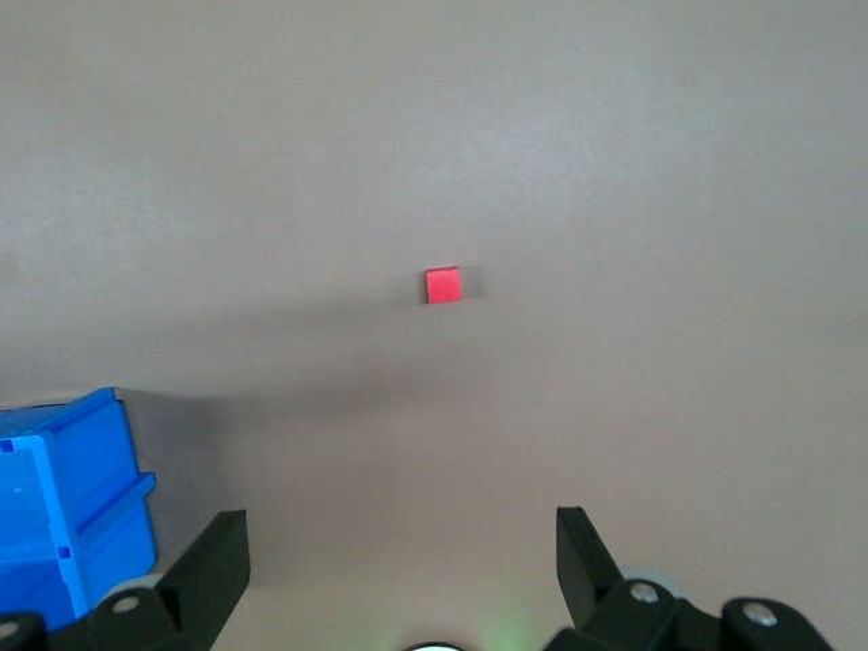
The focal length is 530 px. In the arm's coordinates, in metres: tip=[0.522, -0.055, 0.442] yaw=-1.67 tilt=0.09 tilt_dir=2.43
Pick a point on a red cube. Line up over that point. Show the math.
Red cube: at (442, 285)
Going straight down, the gripper lands at: (444, 305)
Error right in the image ~ -0.001 m
Error up in the image ~ 0.027 m
Image right, in the arm's axes = (cos(yaw), sin(yaw)) = (cos(-1.67), sin(-1.67)) = (-0.099, -0.995)
Image up, in the arm's axes = (-sin(yaw), cos(yaw)) = (0.995, -0.099)
Move = error right * image right + error up * image up = -0.001 * (-0.099, -0.995) + 0.027 * (0.995, -0.099) = (0.027, -0.002) m
Target = tip + move = (0.522, -0.055) + (0.027, -0.002) = (0.549, -0.057) m
Distance to move = sqrt(0.027**2 + (-0.002)**2) = 0.027 m
Lined up already (within 0.02 m)? 0.027 >= 0.02, so no
